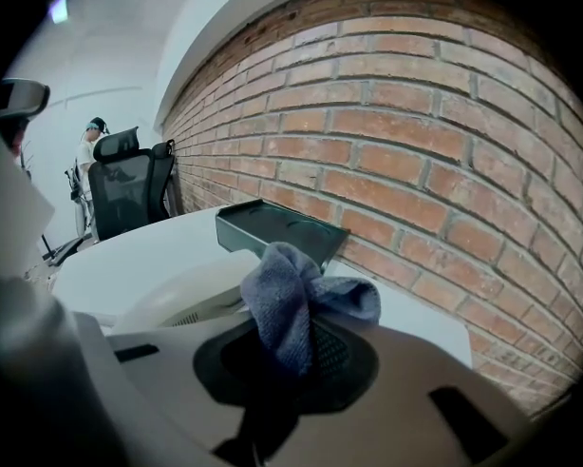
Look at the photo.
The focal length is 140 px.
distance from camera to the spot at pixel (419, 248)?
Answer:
The spot at pixel (419, 248) sits about 7.8 in away.
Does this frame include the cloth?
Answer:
yes
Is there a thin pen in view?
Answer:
no
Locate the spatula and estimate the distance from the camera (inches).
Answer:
This photo doesn't show any spatula.
